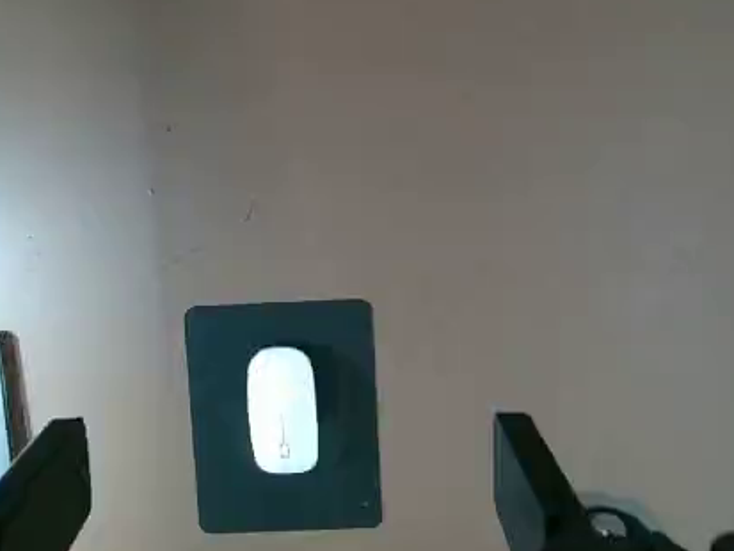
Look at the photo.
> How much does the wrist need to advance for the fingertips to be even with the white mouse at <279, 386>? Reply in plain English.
Looks like 40.5 cm.
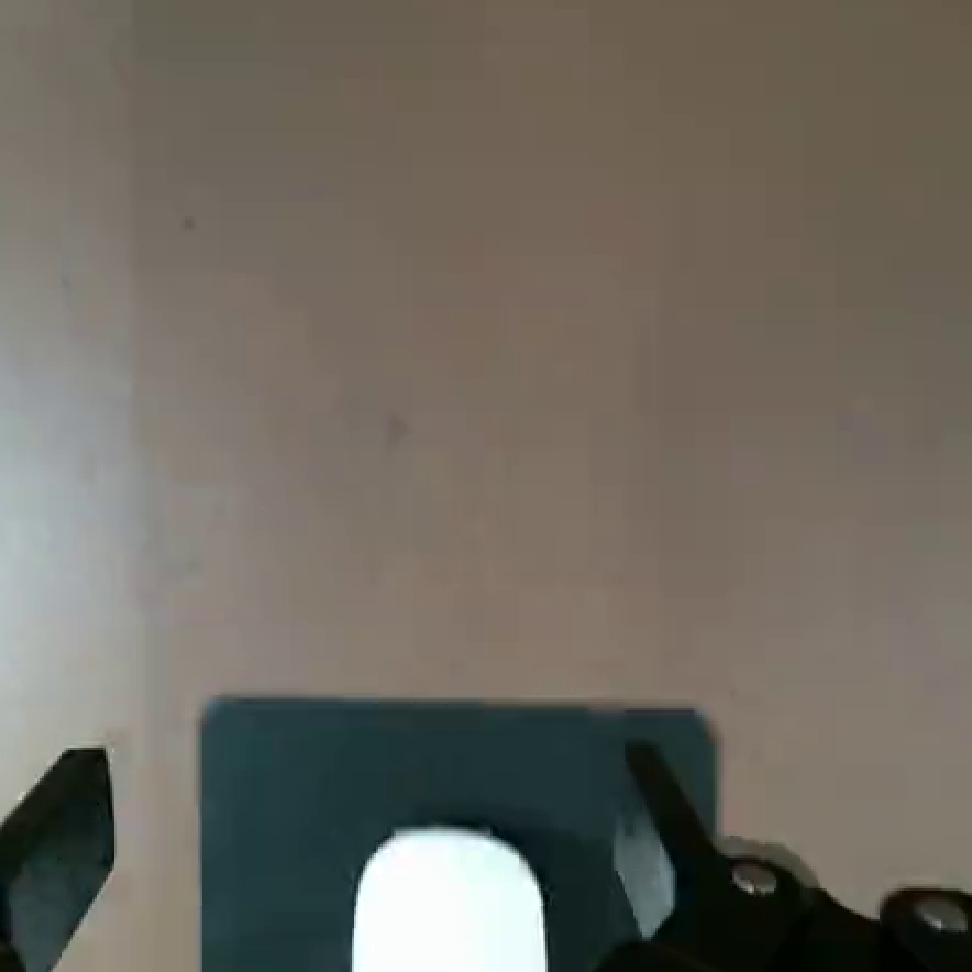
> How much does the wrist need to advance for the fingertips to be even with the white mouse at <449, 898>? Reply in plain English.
Looks like 8.4 cm.
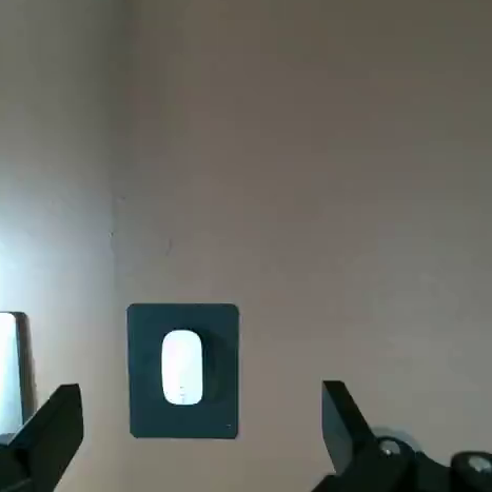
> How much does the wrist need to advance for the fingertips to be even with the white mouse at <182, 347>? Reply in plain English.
Looks like 40.9 cm.
